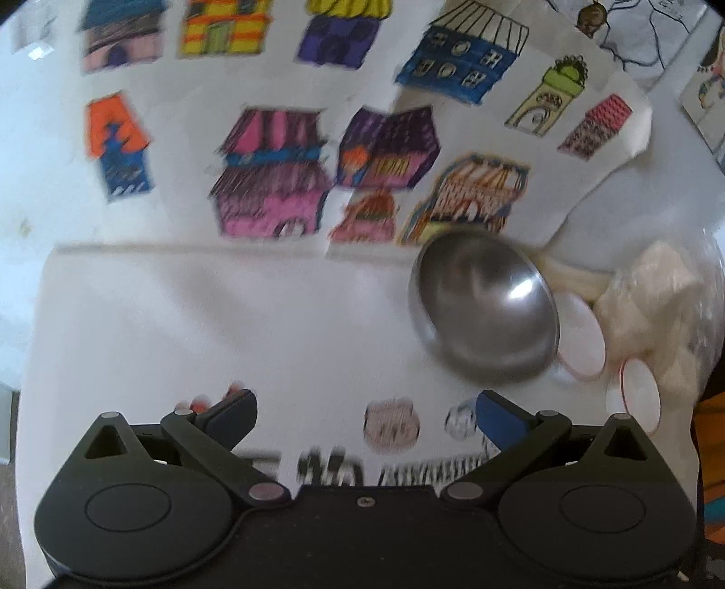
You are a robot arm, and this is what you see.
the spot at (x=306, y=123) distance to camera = 16.5 centimetres
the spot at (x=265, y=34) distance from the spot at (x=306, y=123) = 5.9 centimetres
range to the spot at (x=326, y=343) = 22.8 centimetres
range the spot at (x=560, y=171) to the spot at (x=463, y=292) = 12.4 centimetres
